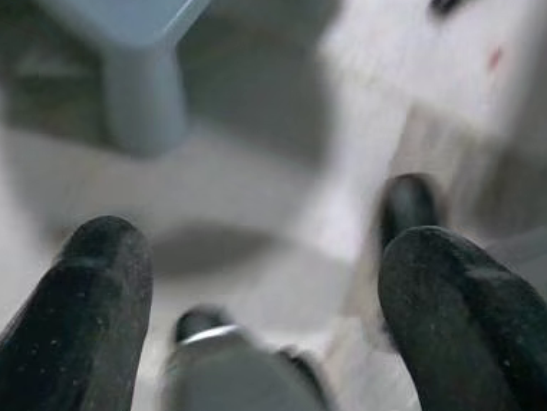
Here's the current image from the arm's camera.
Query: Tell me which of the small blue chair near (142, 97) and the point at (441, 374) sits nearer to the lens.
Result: The point at (441, 374).
